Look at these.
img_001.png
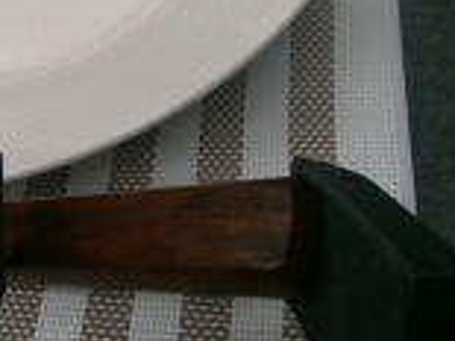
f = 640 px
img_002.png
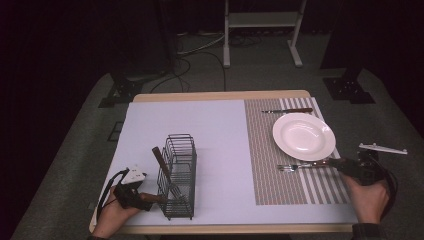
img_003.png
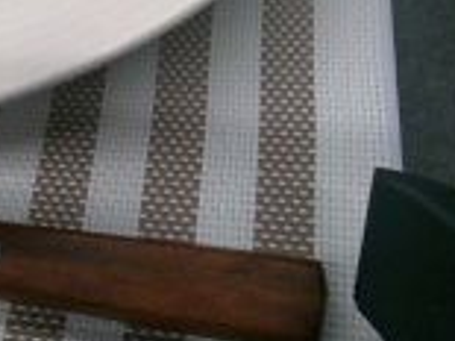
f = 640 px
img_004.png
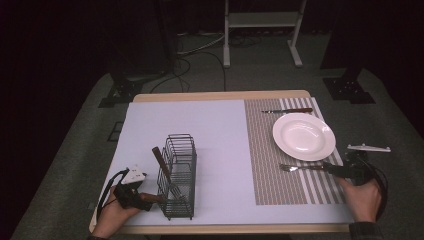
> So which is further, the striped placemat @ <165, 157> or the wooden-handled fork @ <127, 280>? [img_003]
striped placemat
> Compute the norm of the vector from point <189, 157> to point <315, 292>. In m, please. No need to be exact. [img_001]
0.08
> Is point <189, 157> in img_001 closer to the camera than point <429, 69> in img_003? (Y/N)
Y
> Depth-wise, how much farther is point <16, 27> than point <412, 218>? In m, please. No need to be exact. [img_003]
0.02
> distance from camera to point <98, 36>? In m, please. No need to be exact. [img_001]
0.18
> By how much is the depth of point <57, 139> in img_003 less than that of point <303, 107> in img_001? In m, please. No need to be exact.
0.04
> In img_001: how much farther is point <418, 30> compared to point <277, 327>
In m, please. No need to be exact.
0.93
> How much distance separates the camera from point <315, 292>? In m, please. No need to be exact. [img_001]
0.10
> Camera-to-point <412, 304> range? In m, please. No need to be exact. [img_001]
0.08
